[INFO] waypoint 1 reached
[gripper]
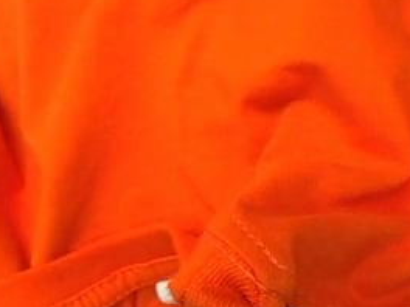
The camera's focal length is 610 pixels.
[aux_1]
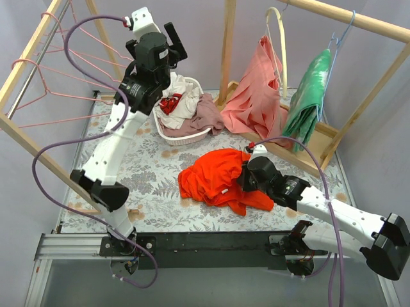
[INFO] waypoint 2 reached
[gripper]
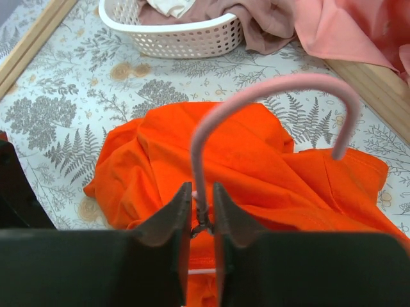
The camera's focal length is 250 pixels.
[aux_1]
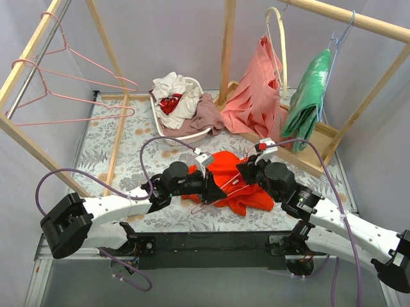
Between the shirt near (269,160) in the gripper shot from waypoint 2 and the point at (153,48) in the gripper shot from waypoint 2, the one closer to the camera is the shirt near (269,160) in the gripper shot from waypoint 2.
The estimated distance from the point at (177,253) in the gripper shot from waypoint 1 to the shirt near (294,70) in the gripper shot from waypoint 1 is 7.9 centimeters.
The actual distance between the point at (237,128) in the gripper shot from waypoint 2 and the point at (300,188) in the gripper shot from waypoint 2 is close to 9.6 centimeters.
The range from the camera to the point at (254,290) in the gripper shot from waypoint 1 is 14.2 centimeters.
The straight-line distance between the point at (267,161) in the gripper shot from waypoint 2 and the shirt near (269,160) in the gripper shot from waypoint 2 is 0.3 centimeters.
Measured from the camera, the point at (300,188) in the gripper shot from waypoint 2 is 25.2 centimeters away.
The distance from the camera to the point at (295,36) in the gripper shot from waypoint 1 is 19.8 centimeters.
